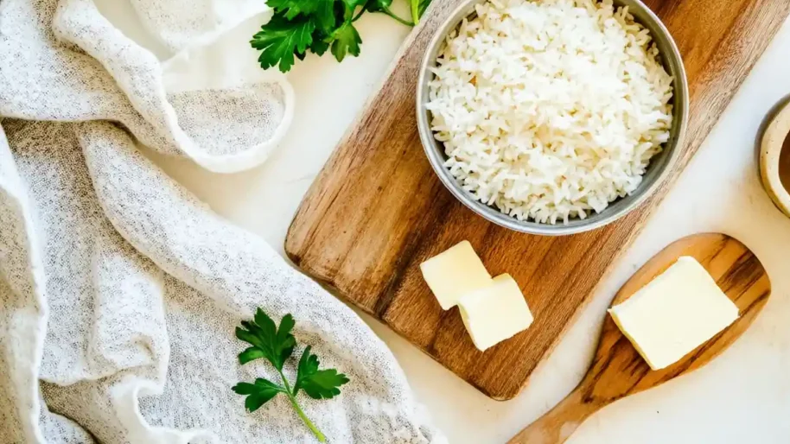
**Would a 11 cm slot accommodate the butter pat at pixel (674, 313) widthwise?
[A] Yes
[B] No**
A

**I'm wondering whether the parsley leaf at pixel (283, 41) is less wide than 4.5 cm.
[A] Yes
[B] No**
A

